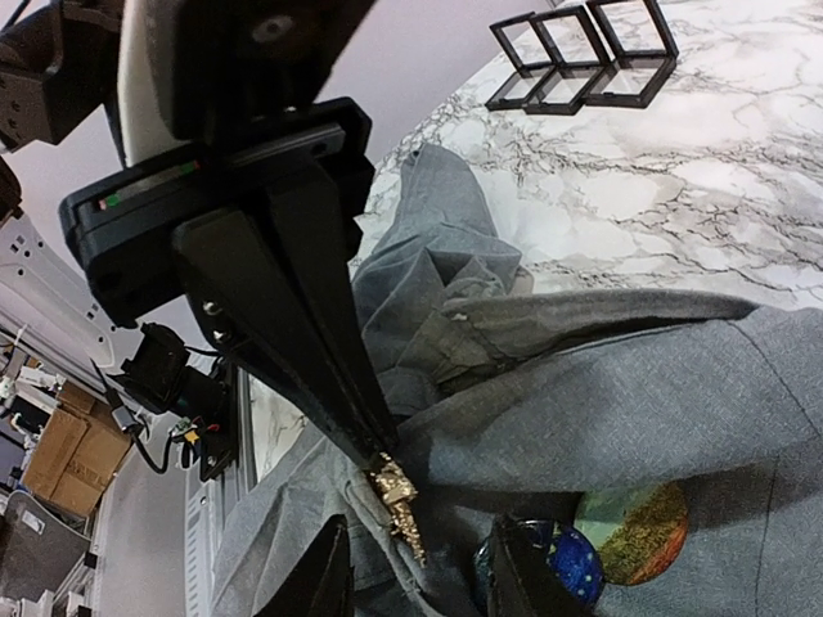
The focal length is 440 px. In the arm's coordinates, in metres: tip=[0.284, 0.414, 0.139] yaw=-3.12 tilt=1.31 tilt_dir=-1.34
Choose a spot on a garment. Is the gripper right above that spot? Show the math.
Garment: pixel (533, 401)
Spot straight below the gripper: (584, 577)
Gap right in the picture: about 0.026 m, ignoring height (the point only appears left of the landing spot because of the viewpoint)
Gap up in the picture: about 0.036 m
Picture right, in the arm's axes = (cos(yaw), sin(yaw)) = (cos(-3.12), sin(-3.12)) = (-1.000, -0.022)
Picture up, in the arm's axes = (-sin(yaw), cos(yaw)) = (0.022, -1.000)
Move = gap right * picture right + gap up * picture up = 0.026 * (-1.000, -0.022) + 0.036 * (0.022, -1.000) = (-0.025, -0.037) m
New position = tip + move = (0.284, 0.414) + (-0.025, -0.037) = (0.259, 0.377) m
Distance to move = sqrt((-0.025)^2 + (-0.037)^2) = 0.045 m
Lined up (within 0.02 m)? 0.045 >= 0.02, so no
